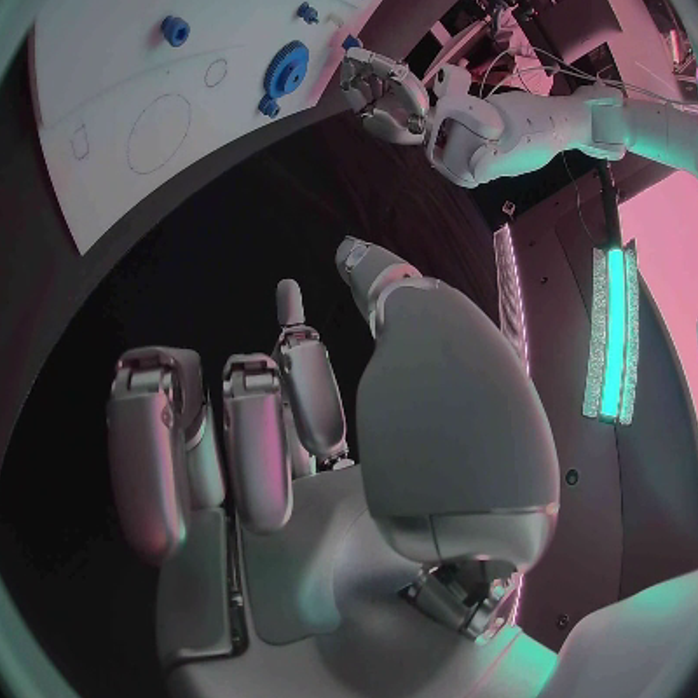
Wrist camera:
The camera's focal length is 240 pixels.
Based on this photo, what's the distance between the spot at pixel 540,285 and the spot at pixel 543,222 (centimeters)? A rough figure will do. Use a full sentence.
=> The actual distance between the spot at pixel 540,285 and the spot at pixel 543,222 is close to 83 centimetres.
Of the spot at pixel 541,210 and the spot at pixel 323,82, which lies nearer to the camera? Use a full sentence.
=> Comparing the spot at pixel 541,210 with the spot at pixel 323,82, the nearer to the camera is the spot at pixel 323,82.
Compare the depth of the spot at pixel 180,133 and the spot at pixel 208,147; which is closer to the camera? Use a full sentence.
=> From the camera's viewpoint, the closer of the spot at pixel 180,133 and the spot at pixel 208,147 is the spot at pixel 180,133.
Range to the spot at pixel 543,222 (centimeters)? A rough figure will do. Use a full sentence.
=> In camera coordinates, the spot at pixel 543,222 has a depth of 194 centimetres.
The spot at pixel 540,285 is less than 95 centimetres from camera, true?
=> no
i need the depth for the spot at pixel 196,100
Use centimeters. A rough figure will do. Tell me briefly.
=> The depth of the spot at pixel 196,100 is 13 centimetres.
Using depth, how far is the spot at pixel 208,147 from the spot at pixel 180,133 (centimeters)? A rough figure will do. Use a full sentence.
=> Going straight from the spot at pixel 208,147 to the spot at pixel 180,133 covers 5 centimetres.
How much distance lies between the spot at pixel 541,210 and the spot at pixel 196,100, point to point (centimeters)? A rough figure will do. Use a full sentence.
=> distance from the spot at pixel 541,210 to the spot at pixel 196,100 is roughly 329 centimetres
